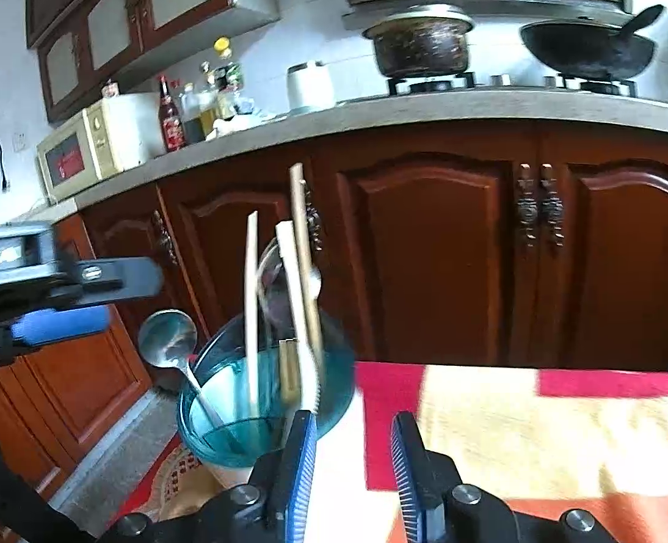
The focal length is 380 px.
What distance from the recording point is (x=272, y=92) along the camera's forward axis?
1223 mm

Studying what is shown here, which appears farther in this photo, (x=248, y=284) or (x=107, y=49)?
(x=107, y=49)

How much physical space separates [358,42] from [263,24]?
0.346m

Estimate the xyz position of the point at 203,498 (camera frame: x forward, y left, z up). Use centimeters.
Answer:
(27.8, 12.0, -19.7)

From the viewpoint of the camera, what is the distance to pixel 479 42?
934 millimetres

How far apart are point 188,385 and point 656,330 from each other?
2.680ft

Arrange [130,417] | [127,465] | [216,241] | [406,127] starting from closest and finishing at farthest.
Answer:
1. [406,127]
2. [216,241]
3. [127,465]
4. [130,417]

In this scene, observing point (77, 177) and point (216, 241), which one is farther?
point (77, 177)

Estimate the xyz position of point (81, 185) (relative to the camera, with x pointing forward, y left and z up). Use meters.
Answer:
(1.169, 0.945, 0.362)

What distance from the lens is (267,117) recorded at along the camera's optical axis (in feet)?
3.508

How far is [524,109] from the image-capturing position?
499 millimetres

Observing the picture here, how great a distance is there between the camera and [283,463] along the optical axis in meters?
0.089

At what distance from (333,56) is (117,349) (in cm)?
120.0

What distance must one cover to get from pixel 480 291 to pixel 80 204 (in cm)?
112.5

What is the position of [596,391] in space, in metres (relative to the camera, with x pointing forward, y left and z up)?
(0.240, -0.213, -0.089)

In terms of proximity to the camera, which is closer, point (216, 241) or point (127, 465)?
point (216, 241)

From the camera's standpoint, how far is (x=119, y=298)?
0.459 feet

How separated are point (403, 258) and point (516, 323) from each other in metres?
0.258

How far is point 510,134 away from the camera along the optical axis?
1.774ft

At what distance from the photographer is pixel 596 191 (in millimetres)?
519

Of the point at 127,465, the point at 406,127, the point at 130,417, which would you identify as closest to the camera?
the point at 406,127

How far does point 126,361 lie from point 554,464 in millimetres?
1286

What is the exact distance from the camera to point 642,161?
0.460m
